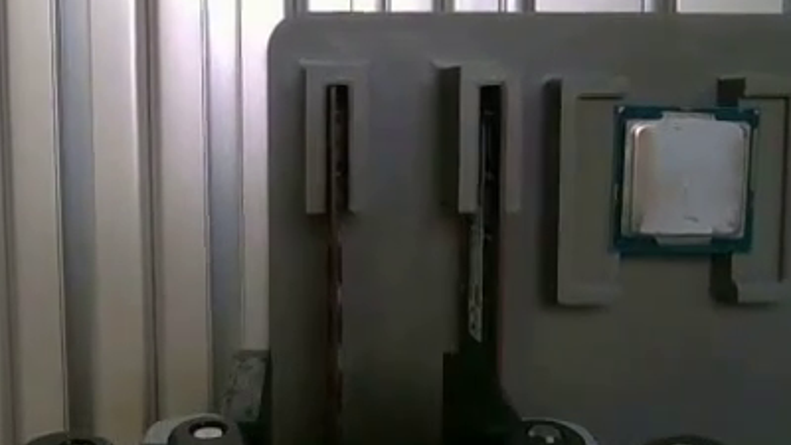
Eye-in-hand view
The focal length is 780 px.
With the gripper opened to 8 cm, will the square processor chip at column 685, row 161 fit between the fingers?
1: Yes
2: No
1: Yes

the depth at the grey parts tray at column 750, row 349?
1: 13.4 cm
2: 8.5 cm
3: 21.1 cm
3: 21.1 cm

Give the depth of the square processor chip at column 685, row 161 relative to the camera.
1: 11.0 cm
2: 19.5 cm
2: 19.5 cm

